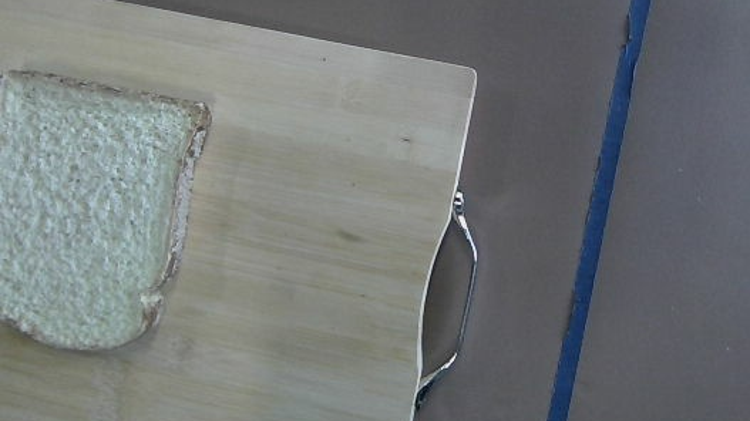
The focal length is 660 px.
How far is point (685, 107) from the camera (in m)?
0.357
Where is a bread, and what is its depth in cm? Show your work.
Location: (96, 158)
Opposite edges: (57, 346), (107, 87)
Size in pixels = sqrt((107 - 57)^2 + (346 - 87)^2) = 264 px
Actual size ≈ 14.3 cm
Distance from the camera = focal length * actual size / size in pixels = 660 * 14.3 / 264 = 35.8 cm
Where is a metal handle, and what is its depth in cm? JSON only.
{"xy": [460, 219], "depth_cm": 36.0}
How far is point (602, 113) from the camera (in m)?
0.360
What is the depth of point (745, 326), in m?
0.353
